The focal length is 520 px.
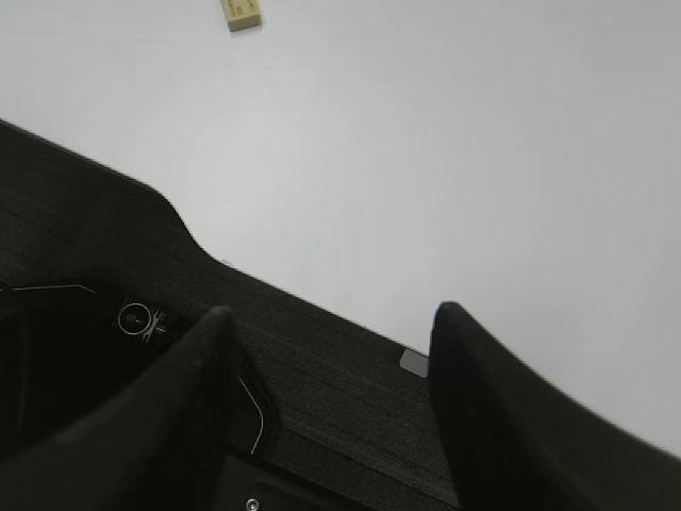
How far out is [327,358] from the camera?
1.021 meters

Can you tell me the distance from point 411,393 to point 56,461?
1008 mm

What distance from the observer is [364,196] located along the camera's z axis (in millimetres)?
321

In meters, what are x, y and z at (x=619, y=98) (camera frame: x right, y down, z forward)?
(0.179, -0.089, 0.341)

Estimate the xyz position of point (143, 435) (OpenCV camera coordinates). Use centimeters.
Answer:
(-2.7, 2.7, 7.1)

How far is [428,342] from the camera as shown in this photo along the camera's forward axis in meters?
0.305

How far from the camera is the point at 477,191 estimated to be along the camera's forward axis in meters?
0.325

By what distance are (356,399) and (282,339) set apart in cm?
18.6

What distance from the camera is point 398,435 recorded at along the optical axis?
3.313 ft

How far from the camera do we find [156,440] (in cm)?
7.0

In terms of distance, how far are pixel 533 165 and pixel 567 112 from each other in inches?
1.72

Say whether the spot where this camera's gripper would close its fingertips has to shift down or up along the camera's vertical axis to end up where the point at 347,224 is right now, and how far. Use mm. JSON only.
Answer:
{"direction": "up", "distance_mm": 33}

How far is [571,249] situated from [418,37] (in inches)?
6.55

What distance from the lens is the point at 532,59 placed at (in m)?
0.344

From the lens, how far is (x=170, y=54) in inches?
13.11

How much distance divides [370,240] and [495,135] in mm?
105

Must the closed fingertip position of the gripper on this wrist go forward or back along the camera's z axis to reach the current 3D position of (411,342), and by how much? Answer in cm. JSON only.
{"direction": "forward", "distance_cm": 18.4}

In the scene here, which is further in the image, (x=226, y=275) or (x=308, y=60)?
(x=226, y=275)

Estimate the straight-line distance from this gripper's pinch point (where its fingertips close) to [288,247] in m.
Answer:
0.195

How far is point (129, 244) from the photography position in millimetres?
1032

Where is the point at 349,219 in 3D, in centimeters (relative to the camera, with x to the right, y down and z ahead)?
(0.4, -1.0, 31.8)

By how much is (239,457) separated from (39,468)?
8.66 inches

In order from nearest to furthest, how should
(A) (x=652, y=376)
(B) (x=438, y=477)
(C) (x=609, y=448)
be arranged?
1. (C) (x=609, y=448)
2. (A) (x=652, y=376)
3. (B) (x=438, y=477)

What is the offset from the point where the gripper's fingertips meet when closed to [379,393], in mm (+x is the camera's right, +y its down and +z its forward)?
(72, 280, 895)

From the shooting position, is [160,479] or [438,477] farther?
[438,477]

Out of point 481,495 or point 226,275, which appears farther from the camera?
point 226,275

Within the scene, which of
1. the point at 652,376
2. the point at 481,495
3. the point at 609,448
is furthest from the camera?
the point at 652,376
